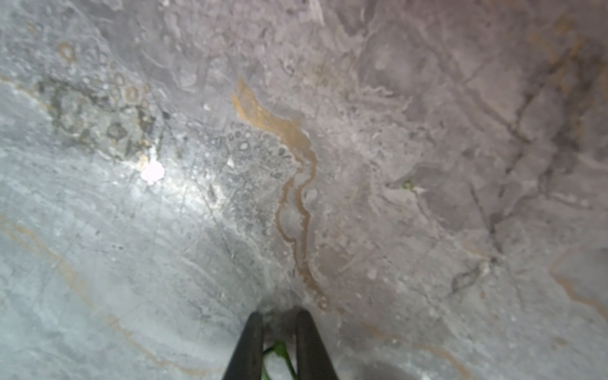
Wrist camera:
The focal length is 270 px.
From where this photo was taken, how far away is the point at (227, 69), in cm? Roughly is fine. 7 centimeters
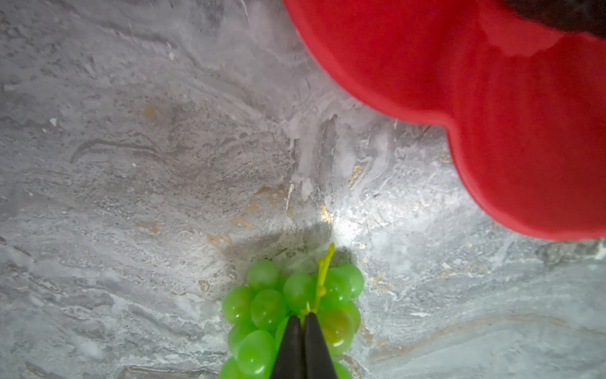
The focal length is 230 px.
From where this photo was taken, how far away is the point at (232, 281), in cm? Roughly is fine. 15 centimeters
